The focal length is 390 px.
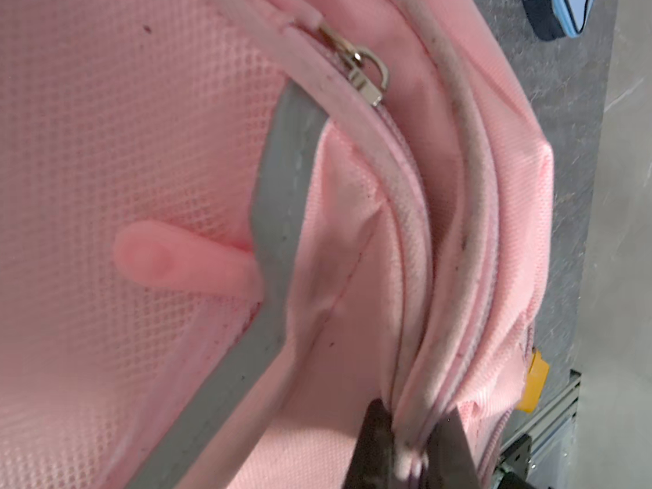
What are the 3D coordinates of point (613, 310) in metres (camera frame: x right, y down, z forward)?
(0.534, 0.120, 0.643)

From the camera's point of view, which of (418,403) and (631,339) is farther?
(631,339)

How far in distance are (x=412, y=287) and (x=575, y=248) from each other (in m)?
0.653

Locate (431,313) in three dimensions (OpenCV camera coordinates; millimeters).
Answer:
(21, 13, 75)

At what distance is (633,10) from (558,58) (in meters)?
0.295

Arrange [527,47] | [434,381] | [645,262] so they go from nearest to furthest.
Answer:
[434,381] → [527,47] → [645,262]

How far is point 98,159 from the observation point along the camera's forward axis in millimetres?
82

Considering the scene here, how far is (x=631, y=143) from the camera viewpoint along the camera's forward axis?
584mm

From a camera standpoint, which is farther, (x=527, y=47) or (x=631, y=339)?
(x=631, y=339)

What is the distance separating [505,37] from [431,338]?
41.9 cm

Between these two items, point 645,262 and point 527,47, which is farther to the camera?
point 645,262

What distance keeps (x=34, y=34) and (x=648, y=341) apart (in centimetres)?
83.2

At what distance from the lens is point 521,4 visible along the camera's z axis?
15.05 inches

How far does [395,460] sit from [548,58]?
520mm

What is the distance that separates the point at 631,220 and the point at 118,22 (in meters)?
0.785

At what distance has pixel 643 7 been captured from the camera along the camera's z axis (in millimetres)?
542

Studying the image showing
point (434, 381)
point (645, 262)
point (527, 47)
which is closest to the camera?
point (434, 381)

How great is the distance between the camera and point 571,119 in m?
0.502

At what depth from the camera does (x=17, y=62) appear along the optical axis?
0.080 m

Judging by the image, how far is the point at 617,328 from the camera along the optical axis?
641 millimetres

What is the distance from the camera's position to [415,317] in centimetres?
7.5

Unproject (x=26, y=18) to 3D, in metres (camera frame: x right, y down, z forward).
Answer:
(-0.051, -0.037, 0.078)

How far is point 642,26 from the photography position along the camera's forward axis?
0.548m
